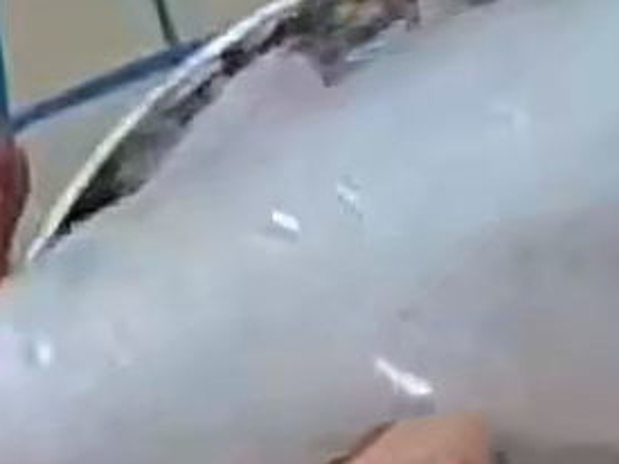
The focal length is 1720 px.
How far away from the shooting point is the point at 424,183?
0.262 m

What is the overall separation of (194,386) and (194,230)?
2.3cm

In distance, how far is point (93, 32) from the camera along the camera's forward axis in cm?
84.9

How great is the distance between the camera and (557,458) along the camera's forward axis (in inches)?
11.41

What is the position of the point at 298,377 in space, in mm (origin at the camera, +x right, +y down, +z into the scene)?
(-2, 22, 261)

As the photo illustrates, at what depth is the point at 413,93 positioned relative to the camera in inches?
10.36

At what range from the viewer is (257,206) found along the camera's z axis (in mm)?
263

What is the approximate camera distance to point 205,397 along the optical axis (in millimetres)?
259

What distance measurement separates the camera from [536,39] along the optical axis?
0.865 ft

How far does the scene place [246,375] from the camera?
260 millimetres

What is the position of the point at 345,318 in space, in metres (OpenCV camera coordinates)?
(0.005, 0.013, 0.261)

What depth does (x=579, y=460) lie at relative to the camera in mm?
291

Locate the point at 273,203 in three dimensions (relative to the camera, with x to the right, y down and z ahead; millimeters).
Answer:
(-5, -4, 262)
